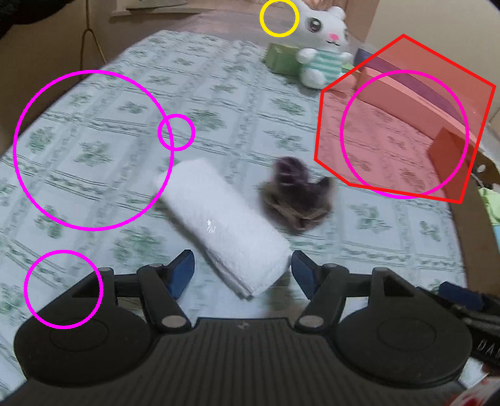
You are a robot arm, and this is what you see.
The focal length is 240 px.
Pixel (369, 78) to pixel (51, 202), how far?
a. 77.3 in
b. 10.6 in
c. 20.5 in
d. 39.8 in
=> c. 20.5 in
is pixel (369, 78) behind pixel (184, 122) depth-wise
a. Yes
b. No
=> a. Yes
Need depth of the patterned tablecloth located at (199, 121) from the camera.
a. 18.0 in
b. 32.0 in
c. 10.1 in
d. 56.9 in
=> c. 10.1 in
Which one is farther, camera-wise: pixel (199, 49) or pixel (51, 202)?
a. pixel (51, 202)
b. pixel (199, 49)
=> b. pixel (199, 49)
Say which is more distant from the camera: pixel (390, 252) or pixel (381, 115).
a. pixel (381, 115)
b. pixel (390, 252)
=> a. pixel (381, 115)
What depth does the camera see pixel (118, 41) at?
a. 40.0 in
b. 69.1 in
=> a. 40.0 in
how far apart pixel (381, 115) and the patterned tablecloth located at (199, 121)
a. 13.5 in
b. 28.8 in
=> a. 13.5 in
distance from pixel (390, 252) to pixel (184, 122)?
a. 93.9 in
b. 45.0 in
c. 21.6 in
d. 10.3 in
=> d. 10.3 in
